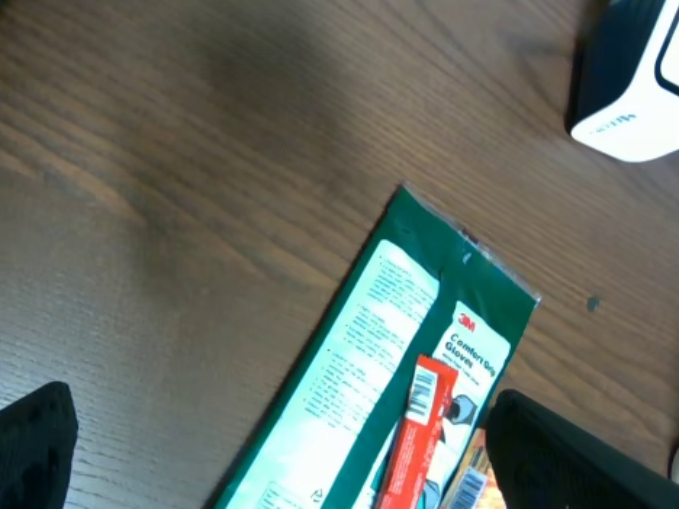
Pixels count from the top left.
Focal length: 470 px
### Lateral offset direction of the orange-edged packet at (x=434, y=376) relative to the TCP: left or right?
I'd say right.

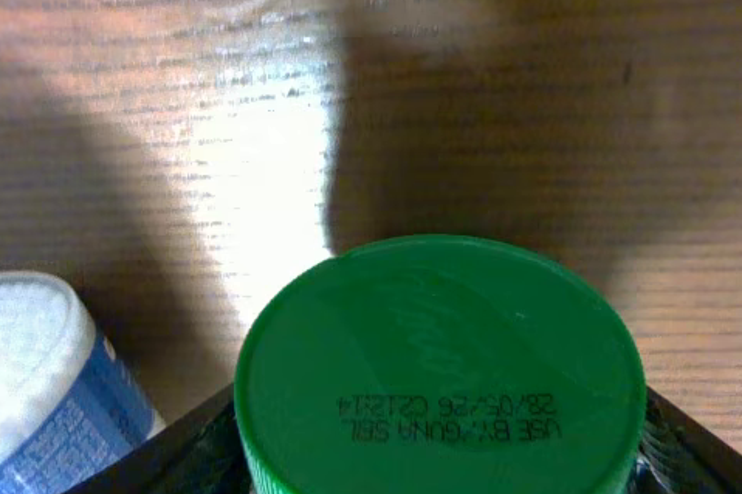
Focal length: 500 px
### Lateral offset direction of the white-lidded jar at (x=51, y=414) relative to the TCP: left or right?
I'd say left.

